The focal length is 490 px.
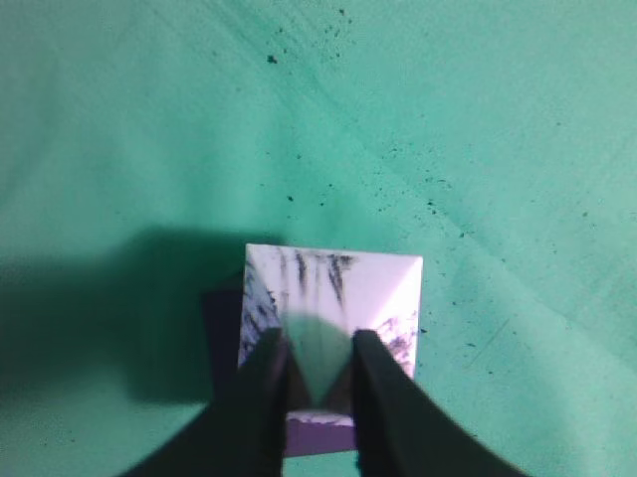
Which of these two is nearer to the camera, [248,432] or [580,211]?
[248,432]

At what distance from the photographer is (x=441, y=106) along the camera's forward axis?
0.225 metres

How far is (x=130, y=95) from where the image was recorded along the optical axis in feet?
0.755

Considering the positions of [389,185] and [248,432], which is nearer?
[248,432]

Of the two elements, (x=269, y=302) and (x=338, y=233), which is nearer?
(x=269, y=302)

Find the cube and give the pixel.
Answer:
(220, 327)

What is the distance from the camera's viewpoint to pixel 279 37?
22.8 cm

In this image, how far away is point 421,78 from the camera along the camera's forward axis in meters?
0.225

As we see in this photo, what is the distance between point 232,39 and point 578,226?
7.08 inches

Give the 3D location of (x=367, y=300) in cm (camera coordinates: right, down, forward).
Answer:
(1.2, 2.0, 12.3)

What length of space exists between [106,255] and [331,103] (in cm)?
12.8

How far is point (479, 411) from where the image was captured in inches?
8.86

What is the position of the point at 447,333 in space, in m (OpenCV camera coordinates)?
(0.058, 0.052, 0.226)

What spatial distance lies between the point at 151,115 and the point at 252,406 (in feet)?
0.595

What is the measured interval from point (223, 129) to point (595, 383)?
8.09 inches

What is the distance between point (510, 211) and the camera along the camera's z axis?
0.223 m

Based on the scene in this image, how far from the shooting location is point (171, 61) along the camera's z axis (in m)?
0.229

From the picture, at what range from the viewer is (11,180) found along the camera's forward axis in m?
0.233

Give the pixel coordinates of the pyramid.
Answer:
(338, 279)
